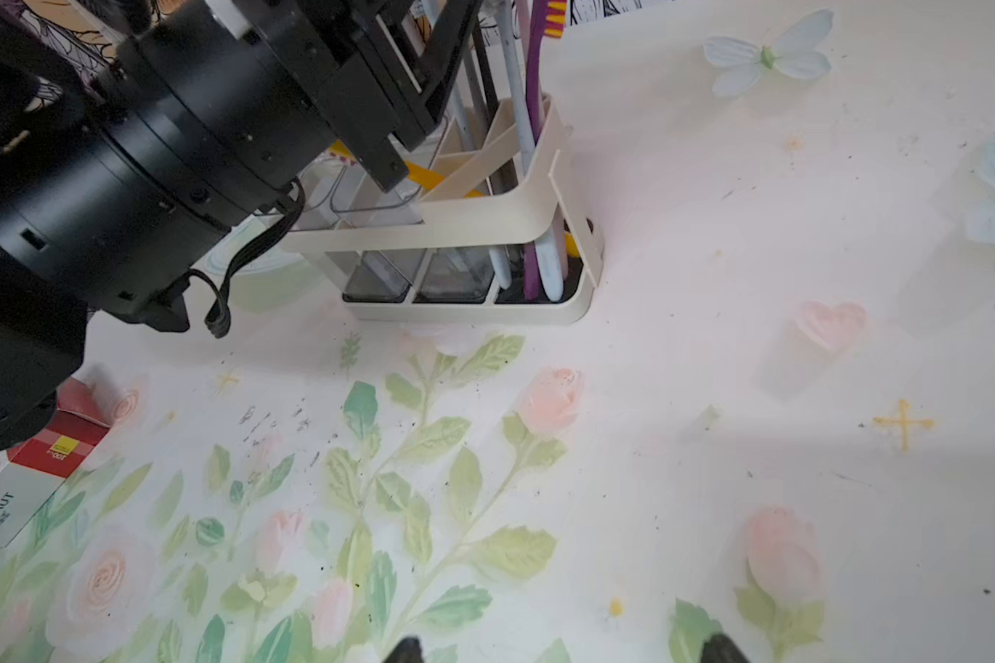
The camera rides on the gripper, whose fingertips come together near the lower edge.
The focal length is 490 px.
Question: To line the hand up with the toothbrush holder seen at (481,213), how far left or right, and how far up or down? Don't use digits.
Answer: two inches to the left / two inches up

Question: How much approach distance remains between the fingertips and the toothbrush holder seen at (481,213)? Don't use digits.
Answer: nine inches

